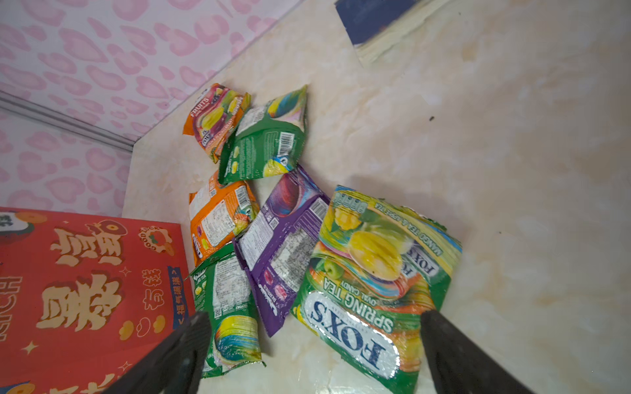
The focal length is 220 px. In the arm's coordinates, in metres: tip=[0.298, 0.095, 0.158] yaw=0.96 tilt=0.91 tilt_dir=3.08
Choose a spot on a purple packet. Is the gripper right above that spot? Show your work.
Purple packet: pixel (279, 240)
Where the gripper would land: (388, 293)
Gap right in the picture ≈ -0.128 m
Gap up in the picture ≈ 0.050 m
Picture right, in the arm's axes = (cos(yaw), sin(yaw)) = (cos(0.96), sin(0.96)) = (0.574, 0.819)
Picture up, in the arm's axes = (-sin(yaw), cos(yaw)) = (-0.819, 0.574)
Move = gap right × picture right + gap up × picture up = -0.128 × (0.574, 0.819) + 0.050 × (-0.819, 0.574) = (-0.114, -0.076) m
Goal = tip + move = (0.298, 0.095) + (-0.114, -0.076) = (0.184, 0.019) m
Length of the move = √((-0.114)² + (-0.076)²) = 0.137 m
Lined up (within 0.02 m)? 0.137 ≥ 0.02, so no
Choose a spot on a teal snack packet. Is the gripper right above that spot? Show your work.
Teal snack packet: pixel (261, 152)
Where the gripper would land: (388, 293)
Gap right in the picture ≈ -0.158 m
Gap up in the picture ≈ 0.164 m
Picture right, in the arm's axes = (cos(yaw), sin(yaw)) = (cos(0.96), sin(0.96)) = (0.574, 0.819)
Picture up, in the arm's axes = (-sin(yaw), cos(yaw)) = (-0.819, 0.574)
Move = gap right × picture right + gap up × picture up = -0.158 × (0.574, 0.819) + 0.164 × (-0.819, 0.574) = (-0.225, -0.035) m
Goal = tip + move = (0.298, 0.095) + (-0.225, -0.035) = (0.073, 0.060) m
Length of the move = √((-0.225)² + (-0.035)²) = 0.228 m
Lined up (within 0.02 m)? 0.228 ≥ 0.02, so no
